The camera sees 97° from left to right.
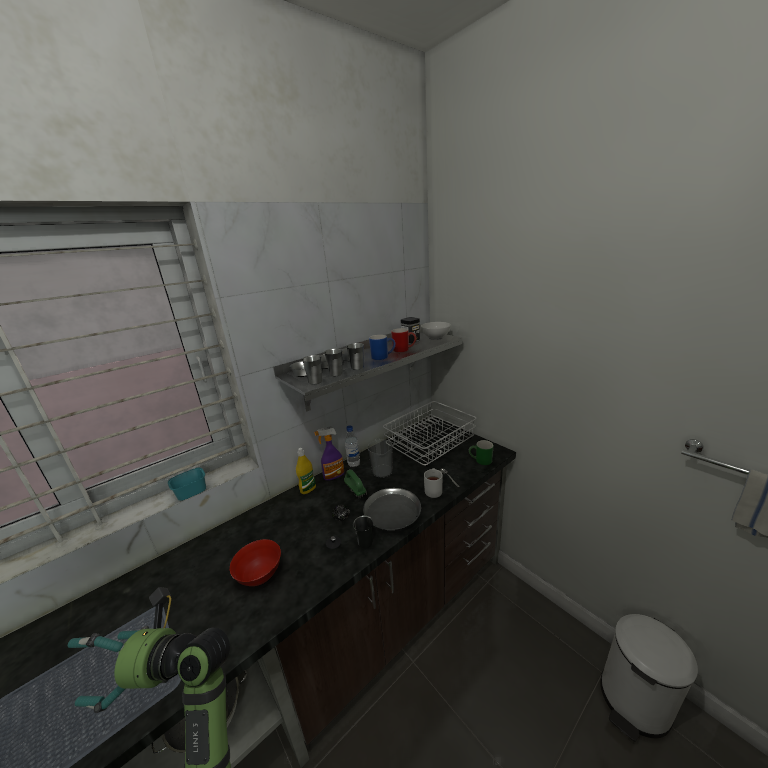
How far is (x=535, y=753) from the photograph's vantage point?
4.318 feet

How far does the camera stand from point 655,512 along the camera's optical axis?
1323 millimetres

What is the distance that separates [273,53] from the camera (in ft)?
3.677

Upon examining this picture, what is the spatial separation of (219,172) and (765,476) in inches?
75.23

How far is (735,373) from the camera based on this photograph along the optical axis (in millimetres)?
1031

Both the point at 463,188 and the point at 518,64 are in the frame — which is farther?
the point at 463,188

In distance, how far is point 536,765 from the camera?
128.6 centimetres

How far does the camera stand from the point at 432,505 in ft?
4.719

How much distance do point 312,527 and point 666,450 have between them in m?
1.360

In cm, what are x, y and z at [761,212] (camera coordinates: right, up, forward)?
(99.7, 45.3, 89.9)

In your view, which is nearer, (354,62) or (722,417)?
(722,417)

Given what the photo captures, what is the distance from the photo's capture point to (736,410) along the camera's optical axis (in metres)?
1.054

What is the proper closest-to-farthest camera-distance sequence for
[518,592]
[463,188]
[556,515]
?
1. [463,188]
2. [556,515]
3. [518,592]

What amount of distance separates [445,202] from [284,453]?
139.6 centimetres

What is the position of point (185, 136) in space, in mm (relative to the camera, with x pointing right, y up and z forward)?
(-600, 749, 1030)

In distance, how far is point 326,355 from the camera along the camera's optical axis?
1.320 metres

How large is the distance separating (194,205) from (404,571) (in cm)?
157.6

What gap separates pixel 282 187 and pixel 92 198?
56.9 centimetres

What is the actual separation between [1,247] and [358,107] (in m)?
1.270

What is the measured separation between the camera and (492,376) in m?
1.718

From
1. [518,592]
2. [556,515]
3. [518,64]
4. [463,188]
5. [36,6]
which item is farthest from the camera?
[518,592]

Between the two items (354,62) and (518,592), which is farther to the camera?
(518,592)

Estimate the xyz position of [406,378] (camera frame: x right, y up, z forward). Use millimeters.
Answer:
(127, 31, 1929)
